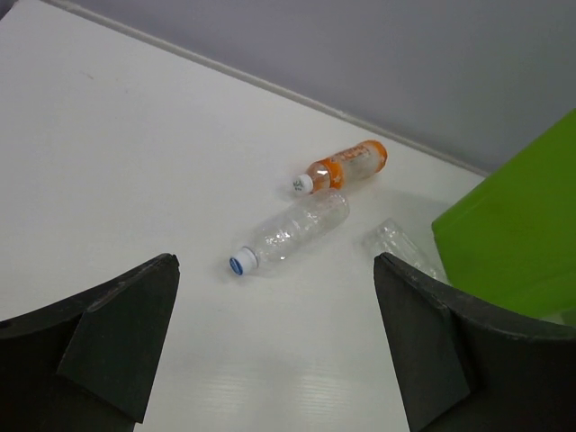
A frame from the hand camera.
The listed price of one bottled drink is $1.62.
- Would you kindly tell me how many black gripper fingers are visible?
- Two.
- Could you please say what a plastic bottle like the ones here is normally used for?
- Holding drinks.
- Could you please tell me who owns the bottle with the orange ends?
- Sorry, the photo can't tell me that.
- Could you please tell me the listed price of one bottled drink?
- $1.62.
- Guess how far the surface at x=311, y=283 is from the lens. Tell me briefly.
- That's 506 mm.
